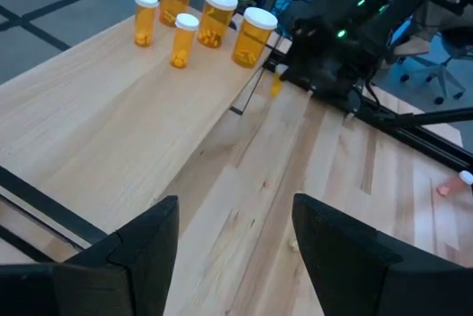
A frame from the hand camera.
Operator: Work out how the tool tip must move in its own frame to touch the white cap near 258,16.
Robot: right by 0.053 m, up by 0.100 m, forward by 0.319 m
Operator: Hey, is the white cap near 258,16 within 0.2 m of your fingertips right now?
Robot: no
